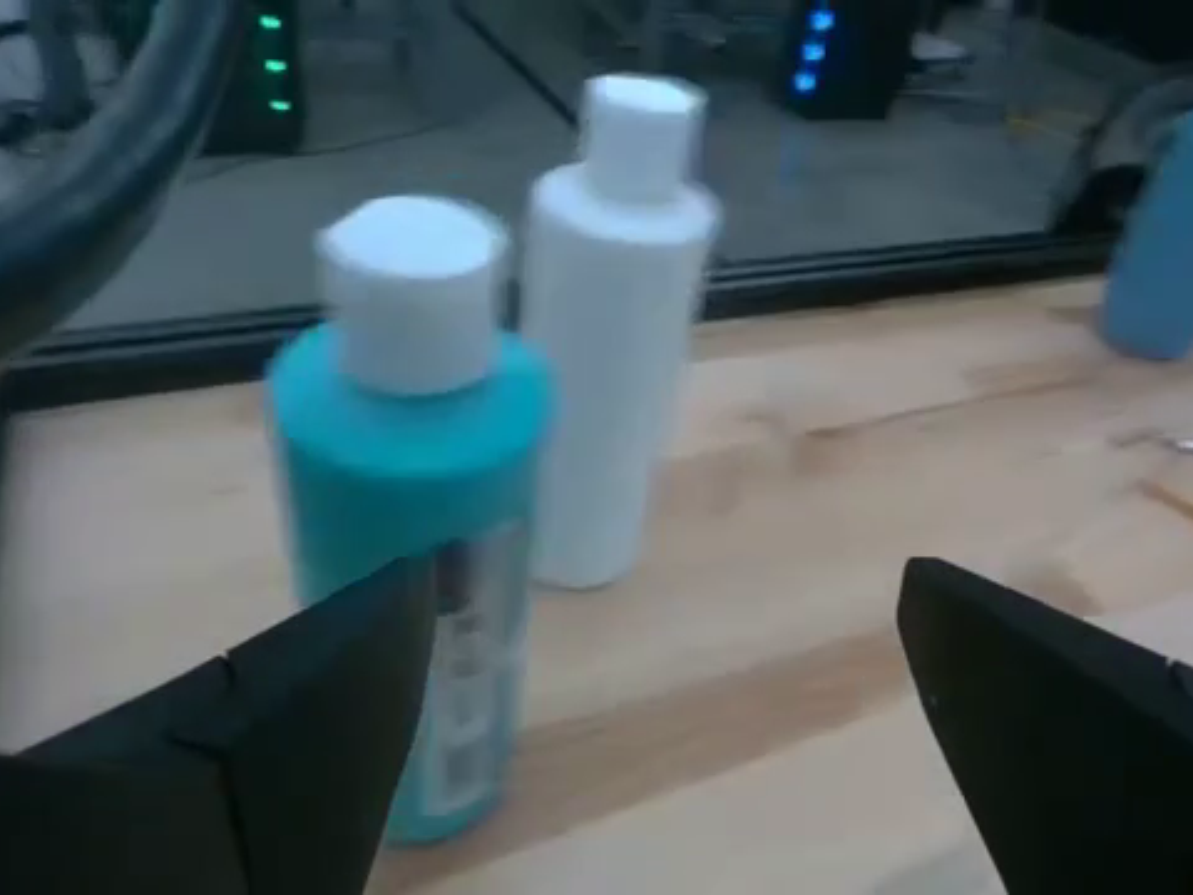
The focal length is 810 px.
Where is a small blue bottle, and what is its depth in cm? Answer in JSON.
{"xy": [411, 394], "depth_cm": 12.6}
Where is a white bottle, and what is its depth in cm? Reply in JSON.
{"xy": [625, 222], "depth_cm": 19.7}
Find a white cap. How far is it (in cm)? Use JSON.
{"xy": [416, 249], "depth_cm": 11.7}
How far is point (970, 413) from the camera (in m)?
0.41
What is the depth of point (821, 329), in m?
0.45
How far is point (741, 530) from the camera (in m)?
0.32
